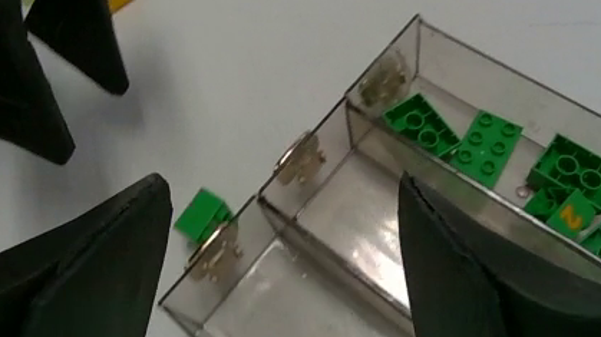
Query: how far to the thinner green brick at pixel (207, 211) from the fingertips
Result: Approximately 8.6 inches.
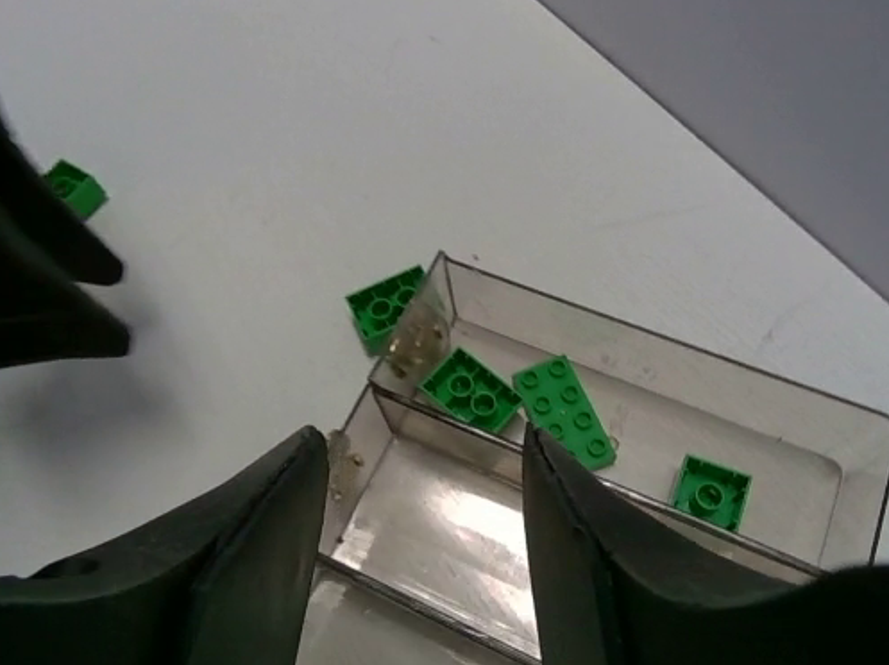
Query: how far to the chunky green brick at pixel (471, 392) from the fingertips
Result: Approximately 8.5 inches.
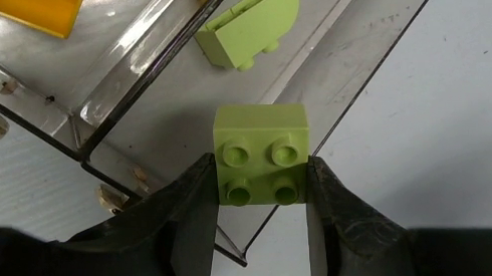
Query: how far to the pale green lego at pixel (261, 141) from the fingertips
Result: Approximately 0.9 inches.
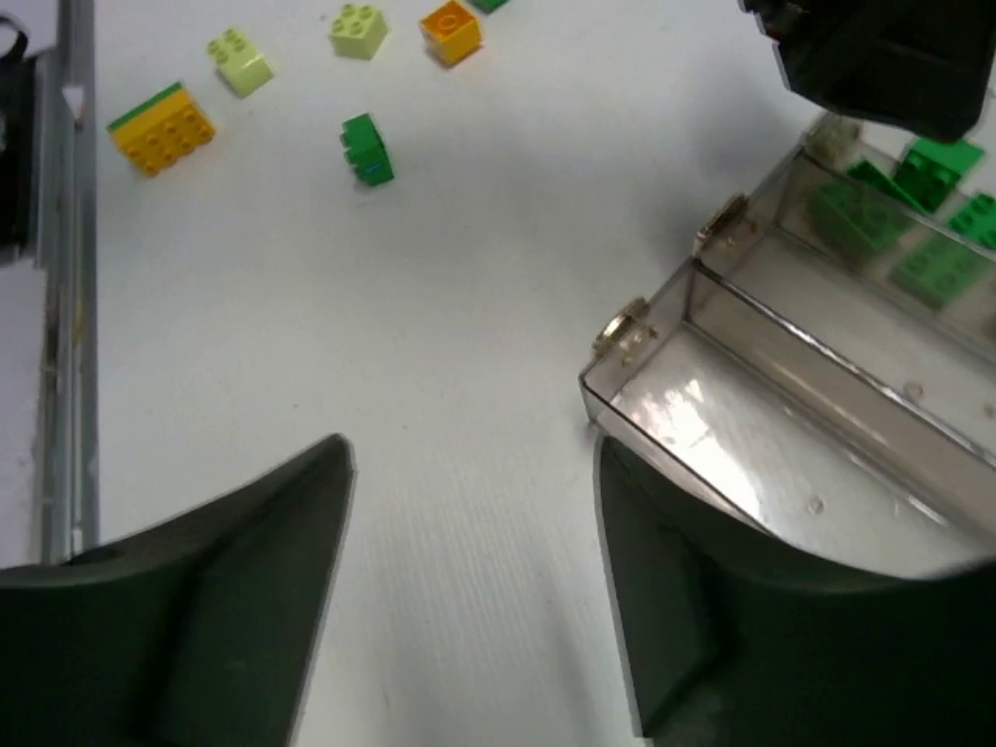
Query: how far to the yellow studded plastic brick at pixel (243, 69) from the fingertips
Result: Approximately 17.7 inches.
